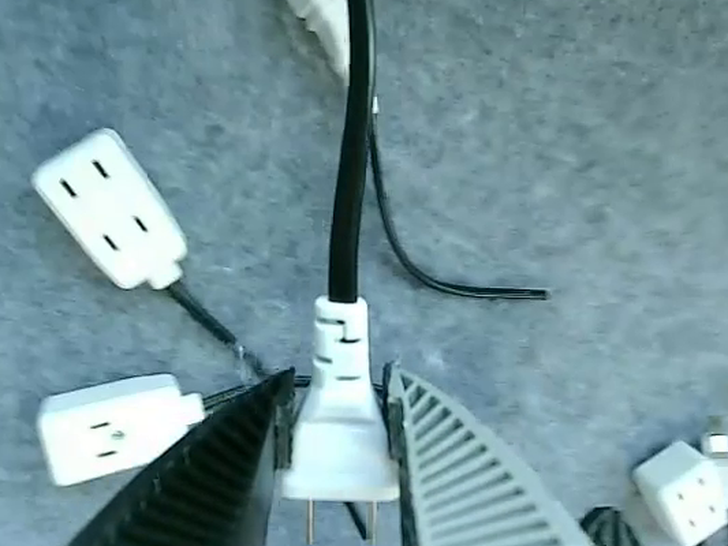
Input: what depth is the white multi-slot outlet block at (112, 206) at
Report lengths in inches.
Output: about 8.1 inches
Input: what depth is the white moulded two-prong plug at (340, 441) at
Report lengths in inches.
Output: about 4.8 inches
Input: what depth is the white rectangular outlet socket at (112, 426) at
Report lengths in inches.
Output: about 9.1 inches
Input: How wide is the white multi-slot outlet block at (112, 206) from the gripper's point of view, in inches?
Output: about 1.2 inches
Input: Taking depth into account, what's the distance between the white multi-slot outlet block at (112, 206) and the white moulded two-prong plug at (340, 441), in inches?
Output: about 5.0 inches
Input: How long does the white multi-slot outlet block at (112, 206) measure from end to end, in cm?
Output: about 5.4 centimetres
